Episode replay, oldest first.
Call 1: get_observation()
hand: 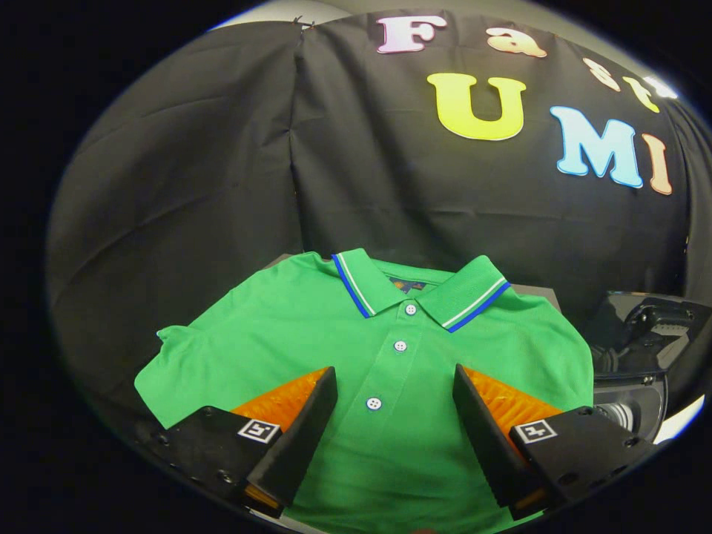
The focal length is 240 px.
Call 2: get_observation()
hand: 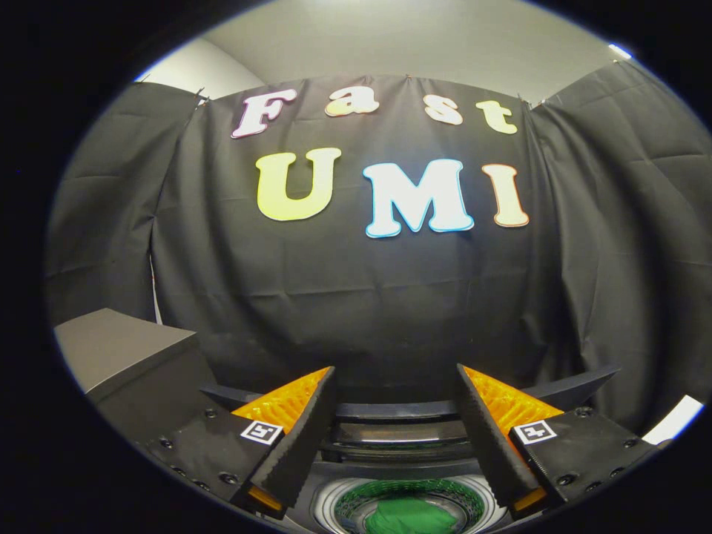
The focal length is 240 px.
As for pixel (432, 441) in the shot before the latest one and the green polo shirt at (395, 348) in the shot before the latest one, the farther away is the green polo shirt at (395, 348) in the shot before the latest one.
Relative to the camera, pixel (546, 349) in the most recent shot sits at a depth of 72.3 cm.
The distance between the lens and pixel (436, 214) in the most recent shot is 76.8 cm.
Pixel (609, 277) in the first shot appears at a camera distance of 53.8 cm.
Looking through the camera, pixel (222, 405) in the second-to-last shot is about 12.6 cm away.
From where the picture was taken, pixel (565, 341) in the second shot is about 59.4 cm away.
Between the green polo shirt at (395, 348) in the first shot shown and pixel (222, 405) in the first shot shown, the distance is 14.2 cm.
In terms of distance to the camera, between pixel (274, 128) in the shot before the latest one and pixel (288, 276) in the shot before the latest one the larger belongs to pixel (274, 128) in the shot before the latest one.
